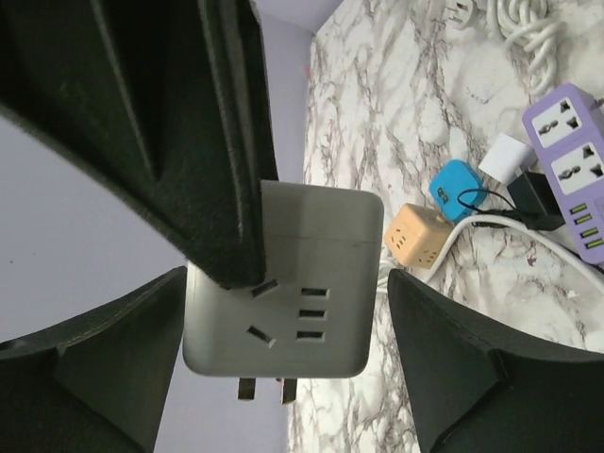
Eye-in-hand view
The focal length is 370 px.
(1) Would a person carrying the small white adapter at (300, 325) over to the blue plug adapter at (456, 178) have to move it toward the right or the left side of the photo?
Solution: Right
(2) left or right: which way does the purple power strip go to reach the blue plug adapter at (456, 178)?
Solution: Left
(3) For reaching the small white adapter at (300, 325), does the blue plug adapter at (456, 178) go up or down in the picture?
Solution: Down
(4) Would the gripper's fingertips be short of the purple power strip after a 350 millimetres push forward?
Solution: Nope
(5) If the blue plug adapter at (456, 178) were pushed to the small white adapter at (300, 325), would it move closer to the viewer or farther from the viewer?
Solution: Closer
